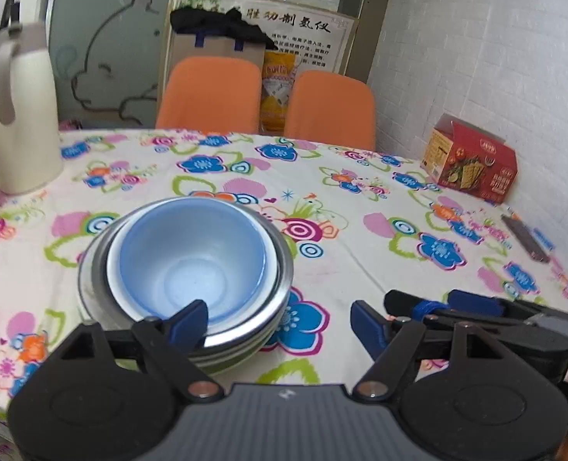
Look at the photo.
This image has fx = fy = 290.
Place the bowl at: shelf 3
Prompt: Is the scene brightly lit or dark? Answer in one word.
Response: Bright

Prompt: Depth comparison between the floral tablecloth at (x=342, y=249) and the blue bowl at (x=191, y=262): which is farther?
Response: the floral tablecloth

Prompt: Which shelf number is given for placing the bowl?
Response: Shelf 3

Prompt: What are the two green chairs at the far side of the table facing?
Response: The chairs are orange, not green; they face the table.

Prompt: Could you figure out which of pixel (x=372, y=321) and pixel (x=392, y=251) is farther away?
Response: pixel (x=392, y=251)

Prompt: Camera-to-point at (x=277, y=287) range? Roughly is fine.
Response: 0.18 m

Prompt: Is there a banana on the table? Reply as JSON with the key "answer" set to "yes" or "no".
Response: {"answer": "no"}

